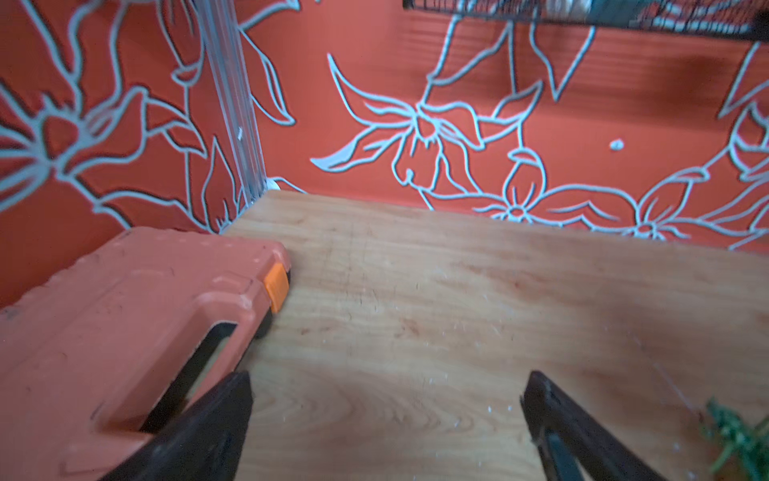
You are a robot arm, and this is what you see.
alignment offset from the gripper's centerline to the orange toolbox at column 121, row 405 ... 0.168m to the left, 0.079m down
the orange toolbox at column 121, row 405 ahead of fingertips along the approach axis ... 0.043m
